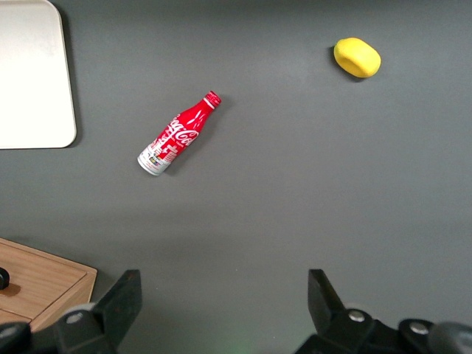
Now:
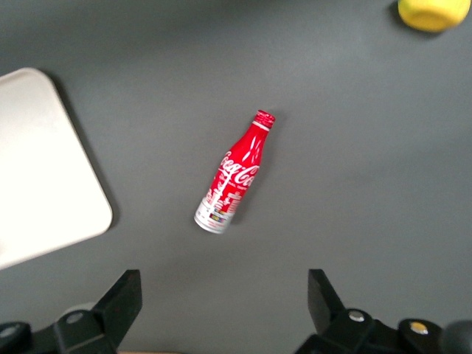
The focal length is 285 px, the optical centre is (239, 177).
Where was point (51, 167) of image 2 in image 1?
[38, 82]
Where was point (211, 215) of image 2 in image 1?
[150, 158]
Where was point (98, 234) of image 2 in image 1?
[57, 148]
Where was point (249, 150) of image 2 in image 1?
[194, 118]
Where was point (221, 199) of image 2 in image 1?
[161, 148]
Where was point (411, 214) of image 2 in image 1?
[306, 209]
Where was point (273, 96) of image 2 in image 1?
[227, 85]
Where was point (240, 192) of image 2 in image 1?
[177, 146]
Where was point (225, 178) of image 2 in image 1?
[169, 132]
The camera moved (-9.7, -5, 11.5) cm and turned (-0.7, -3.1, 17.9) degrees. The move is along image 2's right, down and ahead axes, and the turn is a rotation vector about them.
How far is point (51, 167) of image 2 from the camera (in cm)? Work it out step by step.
Same point in image 1: (38, 82)
Lens distortion: small
Corrected for the turn = (38, 82) rotated by (0.7, 3.1, -17.9) degrees = (41, 144)
Shift in y = 144 − 167 = -23 px
Pixels from centre = 144 − 177 = -33 px
Depth = (focal length × move down − pixels from centre × move ahead) / shift = (285 × (-5) − (-33) × 11.5) / (-23) = (-1425 − (-379.5)) / (-23) = -1045.5 / (-23) = 45.5 cm
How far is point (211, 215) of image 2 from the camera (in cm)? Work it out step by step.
Same point in image 1: (150, 158)
Lens distortion: small
Corrected for the turn = (150, 158) rotated by (0.7, 3.1, -17.9) degrees = (164, 180)
Shift in x = 164 − 211 = -47 px
Pixels from centre = 164 − 239 = -75 px
Depth = (focal length × move right − pixels from centre × move ahead) / shift = (285 × (-9.7) − (-75) × 11.5) / (-47) = (-2764.5 − (-862.5)) / (-47) = -1902 / (-47) = 40.5 cm
